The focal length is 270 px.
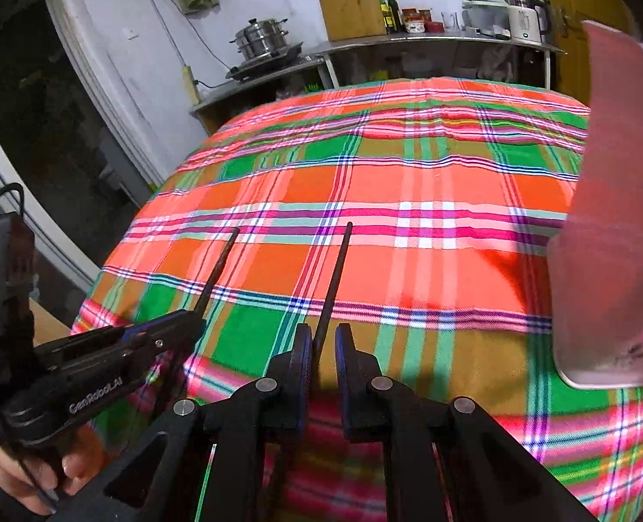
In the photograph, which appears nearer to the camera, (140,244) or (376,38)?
(140,244)

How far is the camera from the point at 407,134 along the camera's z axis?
231mm

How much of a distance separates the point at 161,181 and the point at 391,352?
136.6cm

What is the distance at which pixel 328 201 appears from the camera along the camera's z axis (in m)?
0.205

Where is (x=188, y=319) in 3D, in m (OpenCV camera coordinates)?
(-0.088, 0.038, 0.158)

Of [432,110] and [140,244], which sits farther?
[140,244]

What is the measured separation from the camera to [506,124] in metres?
0.201

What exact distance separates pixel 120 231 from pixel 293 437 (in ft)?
8.855

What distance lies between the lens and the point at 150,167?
105.4cm

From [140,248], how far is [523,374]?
1.185 ft

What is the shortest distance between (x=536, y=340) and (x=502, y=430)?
0.246 ft

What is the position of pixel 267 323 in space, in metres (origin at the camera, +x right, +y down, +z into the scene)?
(-0.033, 0.038, 0.157)

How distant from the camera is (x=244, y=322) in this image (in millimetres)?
162

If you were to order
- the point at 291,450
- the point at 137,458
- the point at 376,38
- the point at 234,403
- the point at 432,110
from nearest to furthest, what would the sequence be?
1. the point at 137,458
2. the point at 234,403
3. the point at 291,450
4. the point at 432,110
5. the point at 376,38

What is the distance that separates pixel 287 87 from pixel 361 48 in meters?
0.440

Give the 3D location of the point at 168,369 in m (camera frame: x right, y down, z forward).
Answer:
(-0.108, 0.076, 0.155)

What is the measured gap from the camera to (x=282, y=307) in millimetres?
160

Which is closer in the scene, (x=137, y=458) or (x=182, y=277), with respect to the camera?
(x=137, y=458)

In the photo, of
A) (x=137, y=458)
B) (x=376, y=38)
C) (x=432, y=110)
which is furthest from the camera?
(x=376, y=38)

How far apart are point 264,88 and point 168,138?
534 millimetres

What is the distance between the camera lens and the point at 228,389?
136mm

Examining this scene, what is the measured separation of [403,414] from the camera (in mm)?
64

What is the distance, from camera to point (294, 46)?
95.9 cm
